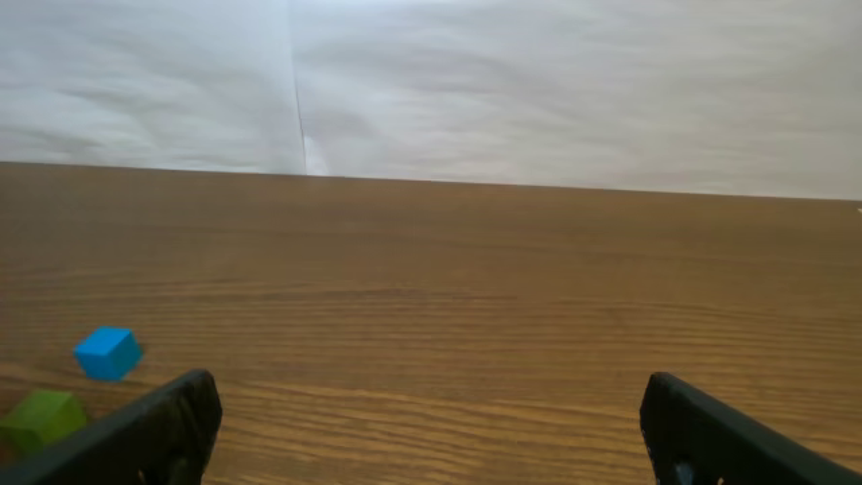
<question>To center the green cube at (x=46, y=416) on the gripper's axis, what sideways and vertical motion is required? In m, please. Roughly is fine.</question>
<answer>To line the gripper up with the green cube at (x=46, y=416) in its own frame, it should move 0.23 metres left and 0.14 metres down.</answer>
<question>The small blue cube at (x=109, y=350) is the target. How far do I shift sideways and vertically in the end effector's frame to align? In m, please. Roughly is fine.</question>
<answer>It's 0.23 metres left and 0.14 metres down in the gripper's frame.</answer>
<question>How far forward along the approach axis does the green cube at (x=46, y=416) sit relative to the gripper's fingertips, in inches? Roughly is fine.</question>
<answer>Approximately 4 inches.</answer>
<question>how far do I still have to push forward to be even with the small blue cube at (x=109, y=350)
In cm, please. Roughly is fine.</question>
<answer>Estimated 16 centimetres.</answer>
